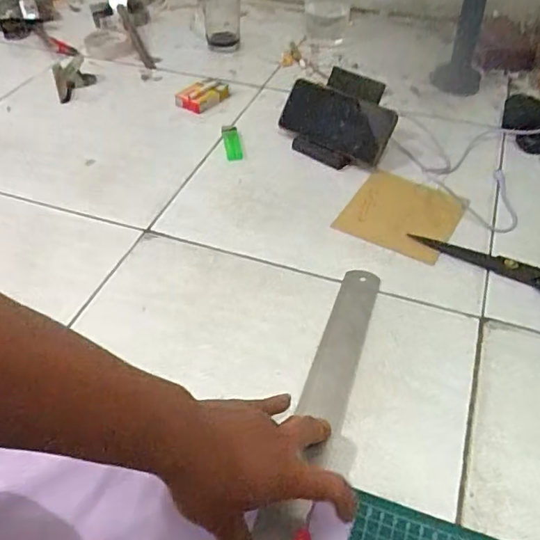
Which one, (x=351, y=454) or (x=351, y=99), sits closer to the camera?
(x=351, y=454)

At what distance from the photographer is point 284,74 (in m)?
0.943

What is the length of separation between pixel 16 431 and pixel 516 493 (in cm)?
37.3

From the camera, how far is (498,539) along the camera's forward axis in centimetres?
39.0

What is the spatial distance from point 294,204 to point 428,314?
229mm

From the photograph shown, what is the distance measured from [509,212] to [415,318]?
0.748ft

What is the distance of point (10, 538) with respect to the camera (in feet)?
1.241

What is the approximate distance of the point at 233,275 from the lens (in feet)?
1.901

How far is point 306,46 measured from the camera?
100.6 cm

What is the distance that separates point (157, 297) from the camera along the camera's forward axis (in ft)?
1.829

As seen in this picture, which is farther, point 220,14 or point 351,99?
point 220,14

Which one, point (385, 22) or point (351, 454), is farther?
point (385, 22)

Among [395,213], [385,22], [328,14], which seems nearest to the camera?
[395,213]

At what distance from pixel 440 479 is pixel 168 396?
0.248 metres

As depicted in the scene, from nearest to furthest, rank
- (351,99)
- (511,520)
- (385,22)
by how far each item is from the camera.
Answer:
1. (511,520)
2. (351,99)
3. (385,22)

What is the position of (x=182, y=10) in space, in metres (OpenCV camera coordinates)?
(-0.190, -0.564, 1.131)

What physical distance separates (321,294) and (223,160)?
0.910 ft

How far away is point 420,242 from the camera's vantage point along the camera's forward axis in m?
0.623

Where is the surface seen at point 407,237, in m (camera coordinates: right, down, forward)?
(0.165, -0.039, 0.625)

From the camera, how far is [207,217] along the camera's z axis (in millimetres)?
644

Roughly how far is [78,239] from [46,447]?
397mm

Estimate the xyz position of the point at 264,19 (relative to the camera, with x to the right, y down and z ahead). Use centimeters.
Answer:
(-1.1, -53.5, 111.2)

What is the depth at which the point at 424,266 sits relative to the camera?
59.6 cm
